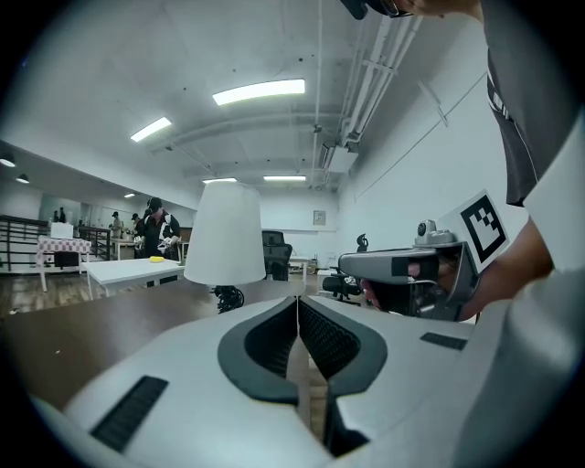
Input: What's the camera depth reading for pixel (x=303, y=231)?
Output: 5.03 m
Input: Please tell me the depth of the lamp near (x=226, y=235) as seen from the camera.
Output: 0.20 m
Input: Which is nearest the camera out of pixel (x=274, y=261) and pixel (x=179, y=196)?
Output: pixel (x=274, y=261)
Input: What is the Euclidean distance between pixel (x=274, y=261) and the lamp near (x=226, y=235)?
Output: 1.43 m
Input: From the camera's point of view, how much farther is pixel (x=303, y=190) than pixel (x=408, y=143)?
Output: 3.81 m
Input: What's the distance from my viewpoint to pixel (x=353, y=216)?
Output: 3.40 m
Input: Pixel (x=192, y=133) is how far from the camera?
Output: 2.32 m
